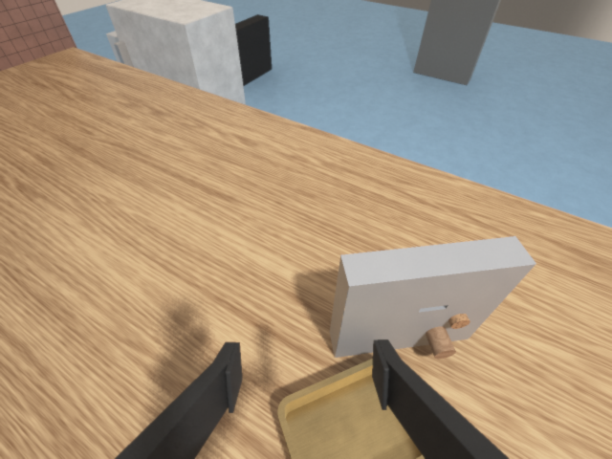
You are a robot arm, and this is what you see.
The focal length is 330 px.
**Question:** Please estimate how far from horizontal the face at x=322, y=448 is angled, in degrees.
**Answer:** 0

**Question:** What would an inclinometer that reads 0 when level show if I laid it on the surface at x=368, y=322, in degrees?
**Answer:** 90

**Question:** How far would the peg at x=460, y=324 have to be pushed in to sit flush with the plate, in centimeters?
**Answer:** 0.9

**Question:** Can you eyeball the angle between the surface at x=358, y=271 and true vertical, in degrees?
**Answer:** 90

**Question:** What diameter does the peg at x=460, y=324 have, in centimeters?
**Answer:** 2.3

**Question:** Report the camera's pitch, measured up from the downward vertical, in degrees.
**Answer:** 42

